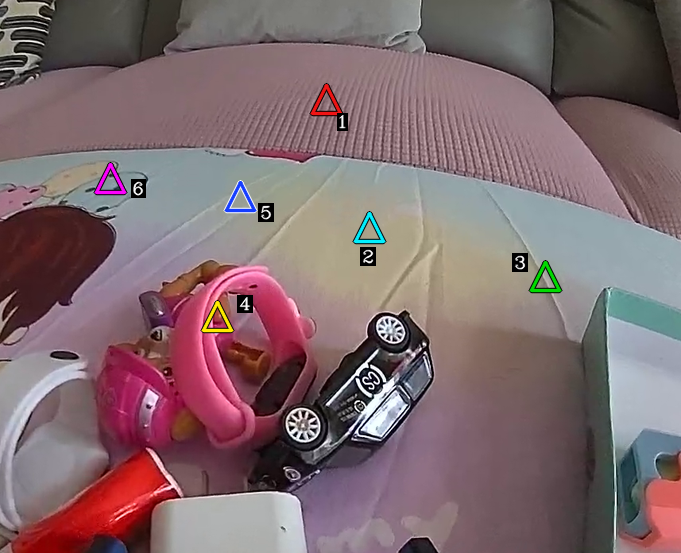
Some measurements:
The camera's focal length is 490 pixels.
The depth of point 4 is 167 mm.
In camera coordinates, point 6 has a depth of 311 mm.
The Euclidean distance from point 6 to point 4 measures 203 mm.
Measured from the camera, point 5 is 279 mm away.
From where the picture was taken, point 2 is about 253 mm away.
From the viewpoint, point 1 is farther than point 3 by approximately 232 mm.
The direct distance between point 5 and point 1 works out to 228 mm.
